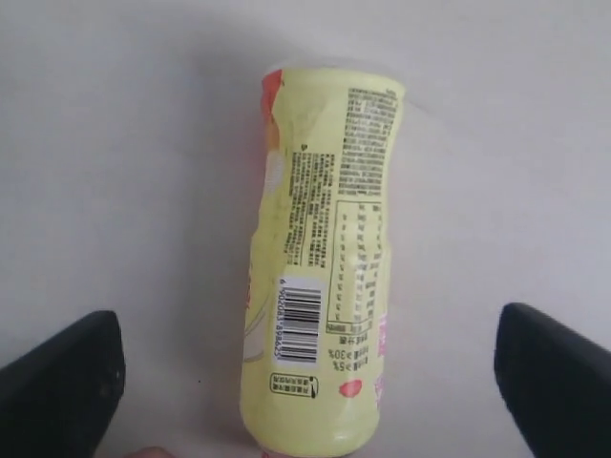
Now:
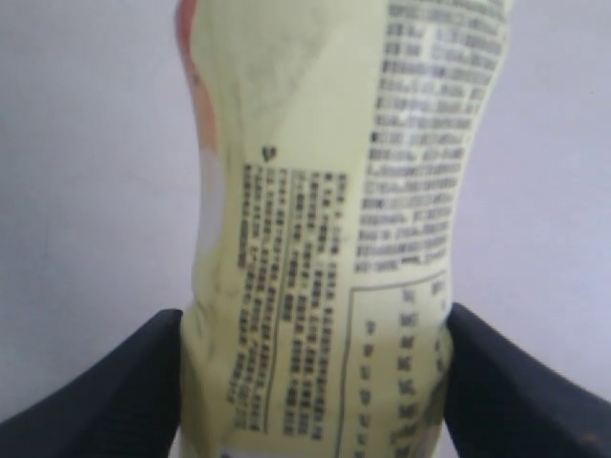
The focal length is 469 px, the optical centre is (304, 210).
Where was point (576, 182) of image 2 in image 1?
[575, 156]
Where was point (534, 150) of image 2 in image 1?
[537, 124]
